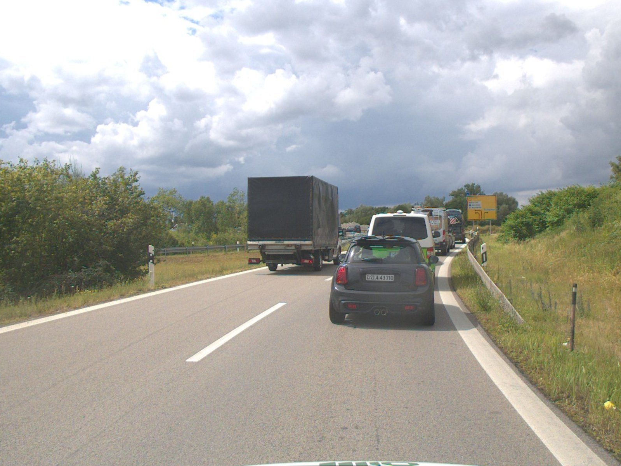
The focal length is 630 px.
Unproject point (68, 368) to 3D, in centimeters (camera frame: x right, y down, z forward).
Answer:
(-270, 144, 713)

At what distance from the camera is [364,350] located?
802 cm

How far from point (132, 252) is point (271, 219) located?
626 centimetres

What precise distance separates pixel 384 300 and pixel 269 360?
2.88 meters

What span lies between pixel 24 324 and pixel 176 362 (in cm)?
448

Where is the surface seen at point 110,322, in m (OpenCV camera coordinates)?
(-3.37, 1.43, 10.70)

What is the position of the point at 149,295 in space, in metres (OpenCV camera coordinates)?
(-3.85, 1.42, 15.17)

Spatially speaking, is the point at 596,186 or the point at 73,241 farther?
the point at 596,186

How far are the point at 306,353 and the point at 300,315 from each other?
3489mm

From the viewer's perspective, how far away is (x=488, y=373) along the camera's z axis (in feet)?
23.0

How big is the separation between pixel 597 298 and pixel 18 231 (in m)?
16.9

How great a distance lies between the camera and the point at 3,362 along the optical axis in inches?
295

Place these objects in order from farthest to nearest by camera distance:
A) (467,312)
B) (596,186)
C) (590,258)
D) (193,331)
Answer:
(596,186) → (590,258) → (467,312) → (193,331)

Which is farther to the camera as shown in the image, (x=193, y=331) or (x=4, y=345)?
(x=193, y=331)

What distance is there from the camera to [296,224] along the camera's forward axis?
21.0 metres

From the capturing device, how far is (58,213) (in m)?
22.7

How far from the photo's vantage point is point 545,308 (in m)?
10.6

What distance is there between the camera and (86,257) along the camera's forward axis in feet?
75.7

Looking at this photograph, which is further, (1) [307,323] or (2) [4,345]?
(1) [307,323]

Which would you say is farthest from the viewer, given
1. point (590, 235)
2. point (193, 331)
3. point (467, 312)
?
point (590, 235)

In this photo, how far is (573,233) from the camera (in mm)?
33356

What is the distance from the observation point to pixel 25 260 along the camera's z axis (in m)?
21.1

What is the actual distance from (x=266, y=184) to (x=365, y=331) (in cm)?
1234
